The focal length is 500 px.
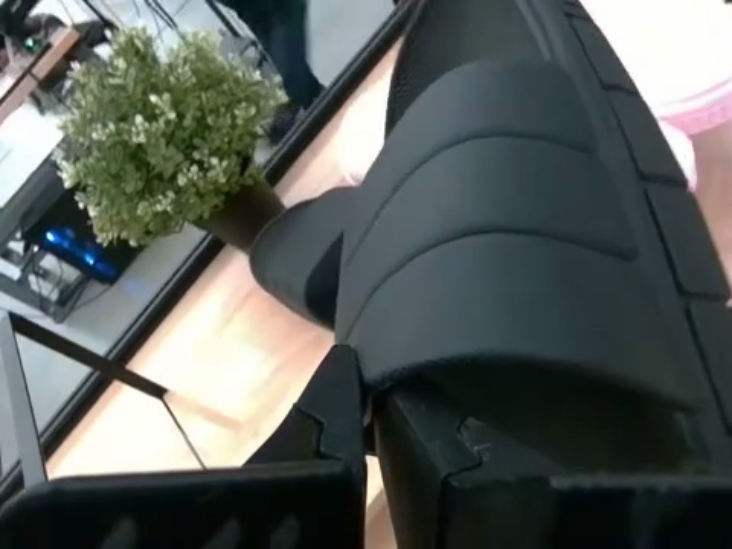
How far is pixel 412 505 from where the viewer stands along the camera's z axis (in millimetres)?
73

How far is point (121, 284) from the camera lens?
2.381m

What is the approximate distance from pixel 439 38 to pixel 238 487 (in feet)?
0.444

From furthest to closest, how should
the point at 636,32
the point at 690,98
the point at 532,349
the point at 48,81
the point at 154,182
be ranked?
1. the point at 48,81
2. the point at 154,182
3. the point at 636,32
4. the point at 690,98
5. the point at 532,349

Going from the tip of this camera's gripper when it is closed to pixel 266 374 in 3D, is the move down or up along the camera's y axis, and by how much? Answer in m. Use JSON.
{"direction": "down", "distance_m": 0.049}

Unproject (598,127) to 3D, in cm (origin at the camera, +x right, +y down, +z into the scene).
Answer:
(4.3, -2.8, 9.7)

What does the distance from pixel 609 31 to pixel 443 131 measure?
266 mm

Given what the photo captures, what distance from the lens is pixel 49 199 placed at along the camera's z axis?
216.2 cm

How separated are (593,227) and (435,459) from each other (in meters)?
0.049

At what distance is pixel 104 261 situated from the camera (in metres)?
2.386

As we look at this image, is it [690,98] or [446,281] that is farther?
[690,98]

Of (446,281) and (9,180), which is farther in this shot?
(9,180)

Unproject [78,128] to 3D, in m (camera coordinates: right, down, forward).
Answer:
(-0.209, -0.106, 0.340)

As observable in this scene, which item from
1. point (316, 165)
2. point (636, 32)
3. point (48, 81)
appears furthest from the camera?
point (48, 81)

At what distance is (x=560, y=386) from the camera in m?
0.086

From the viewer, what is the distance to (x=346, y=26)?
2449mm

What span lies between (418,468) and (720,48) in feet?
0.948

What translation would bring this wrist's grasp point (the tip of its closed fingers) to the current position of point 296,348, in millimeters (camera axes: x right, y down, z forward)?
(-49, 31, 227)

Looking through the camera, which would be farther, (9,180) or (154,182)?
(9,180)

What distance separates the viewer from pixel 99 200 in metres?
0.364

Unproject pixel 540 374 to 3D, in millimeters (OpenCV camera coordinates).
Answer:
(29, 17, 85)

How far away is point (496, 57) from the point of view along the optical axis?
0.123 metres

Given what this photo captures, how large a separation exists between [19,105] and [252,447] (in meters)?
2.452

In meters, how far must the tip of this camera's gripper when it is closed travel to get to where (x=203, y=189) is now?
0.293

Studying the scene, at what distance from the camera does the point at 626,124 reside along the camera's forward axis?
0.099m

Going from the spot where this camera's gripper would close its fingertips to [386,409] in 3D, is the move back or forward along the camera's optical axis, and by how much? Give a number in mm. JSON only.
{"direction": "back", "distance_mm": 25}

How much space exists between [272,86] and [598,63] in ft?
1.138
